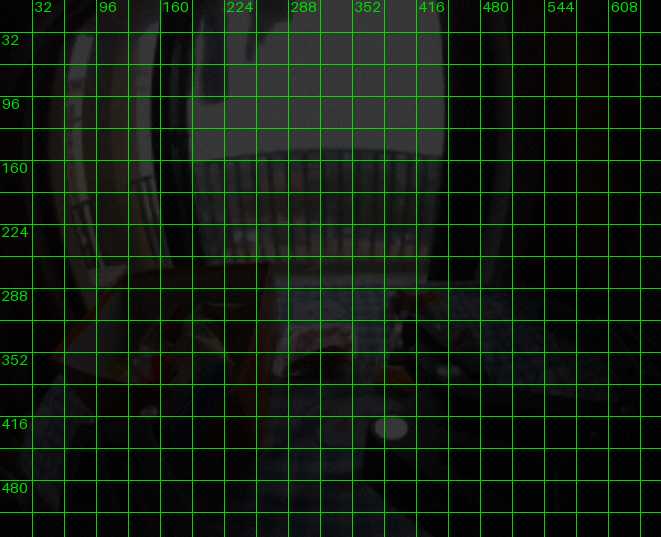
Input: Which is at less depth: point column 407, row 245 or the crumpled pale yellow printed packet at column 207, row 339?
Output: the crumpled pale yellow printed packet at column 207, row 339
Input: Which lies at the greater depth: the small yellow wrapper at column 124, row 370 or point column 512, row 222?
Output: point column 512, row 222
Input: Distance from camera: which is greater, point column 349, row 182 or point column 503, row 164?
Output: point column 349, row 182
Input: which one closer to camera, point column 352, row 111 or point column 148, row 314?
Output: point column 148, row 314
